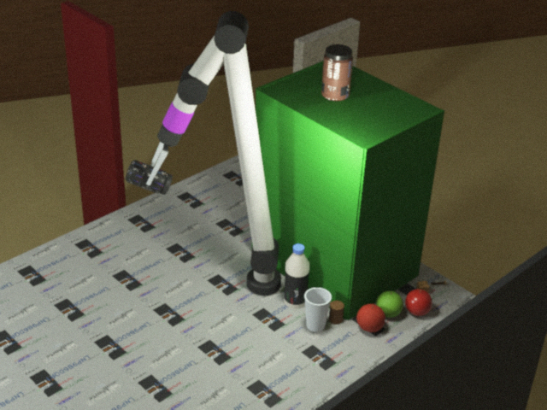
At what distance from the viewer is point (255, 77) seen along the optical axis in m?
5.797

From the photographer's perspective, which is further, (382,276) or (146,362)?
(382,276)

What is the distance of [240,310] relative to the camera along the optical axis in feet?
8.657

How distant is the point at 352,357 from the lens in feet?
8.207

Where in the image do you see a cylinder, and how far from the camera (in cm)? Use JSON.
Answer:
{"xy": [336, 313], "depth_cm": 257.9}

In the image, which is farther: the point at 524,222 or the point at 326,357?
the point at 524,222

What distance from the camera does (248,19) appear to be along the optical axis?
5.644m

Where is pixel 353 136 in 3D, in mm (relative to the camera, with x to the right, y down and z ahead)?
(199, -171, 2344)

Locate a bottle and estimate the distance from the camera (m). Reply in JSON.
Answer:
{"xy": [296, 278], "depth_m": 2.588}

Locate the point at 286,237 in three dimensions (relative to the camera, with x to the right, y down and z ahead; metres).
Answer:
(0.038, 0.094, 2.683)

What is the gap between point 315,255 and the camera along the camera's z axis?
8.564ft

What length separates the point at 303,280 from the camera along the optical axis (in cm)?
259.8

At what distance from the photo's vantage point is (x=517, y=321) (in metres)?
2.396

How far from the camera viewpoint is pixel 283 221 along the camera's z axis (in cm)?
266.5

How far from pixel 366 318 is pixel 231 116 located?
300.7 cm

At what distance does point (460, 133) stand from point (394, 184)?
2979mm

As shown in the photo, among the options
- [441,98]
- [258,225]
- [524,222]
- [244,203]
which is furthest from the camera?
[441,98]

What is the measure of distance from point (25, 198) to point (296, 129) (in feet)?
8.406

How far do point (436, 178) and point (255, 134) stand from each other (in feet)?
8.780
